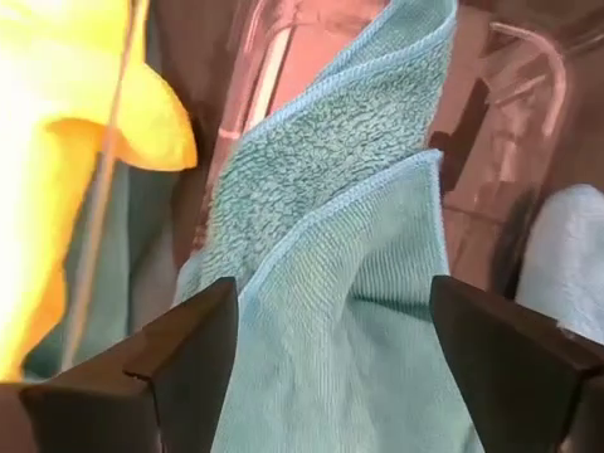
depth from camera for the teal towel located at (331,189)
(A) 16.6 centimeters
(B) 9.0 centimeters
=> A
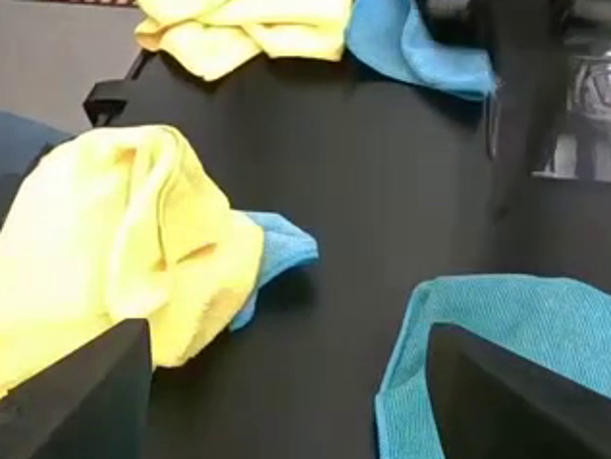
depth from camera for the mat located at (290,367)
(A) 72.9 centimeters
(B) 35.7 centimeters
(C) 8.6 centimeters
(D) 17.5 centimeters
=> B
